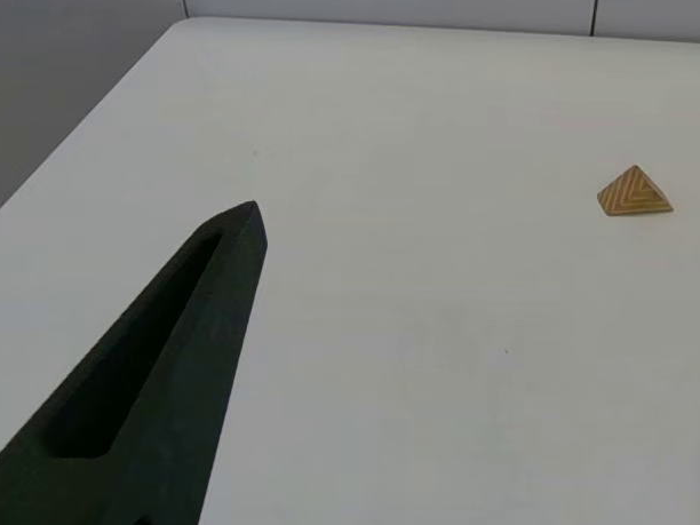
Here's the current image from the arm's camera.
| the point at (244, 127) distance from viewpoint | 22.7 in. |
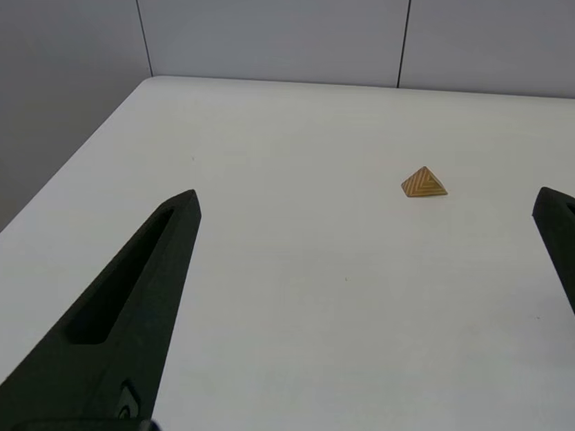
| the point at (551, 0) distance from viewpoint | 23.7 in. |
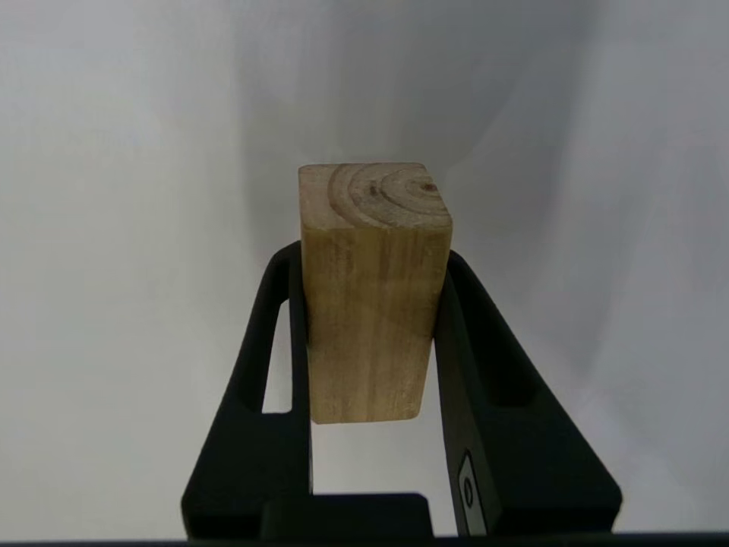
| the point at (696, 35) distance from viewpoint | 4.8 in. |
